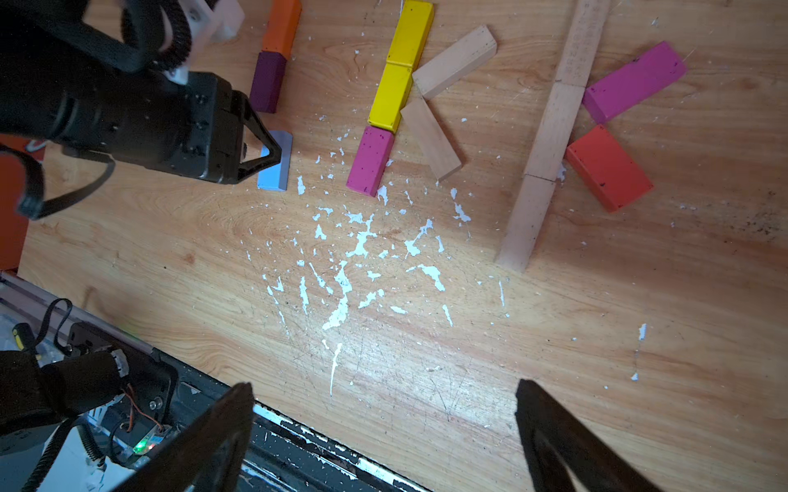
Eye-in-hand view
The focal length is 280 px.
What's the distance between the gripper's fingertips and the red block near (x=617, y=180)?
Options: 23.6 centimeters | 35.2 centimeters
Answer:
23.6 centimeters
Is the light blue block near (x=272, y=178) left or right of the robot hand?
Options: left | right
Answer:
left
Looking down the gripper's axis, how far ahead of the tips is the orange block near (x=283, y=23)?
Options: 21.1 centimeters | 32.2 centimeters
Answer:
32.2 centimeters
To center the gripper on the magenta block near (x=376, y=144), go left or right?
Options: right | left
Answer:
left
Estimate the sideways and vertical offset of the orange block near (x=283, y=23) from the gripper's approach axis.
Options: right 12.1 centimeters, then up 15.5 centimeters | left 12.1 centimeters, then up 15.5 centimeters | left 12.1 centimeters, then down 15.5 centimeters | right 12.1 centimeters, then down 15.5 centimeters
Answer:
left 12.1 centimeters, then up 15.5 centimeters
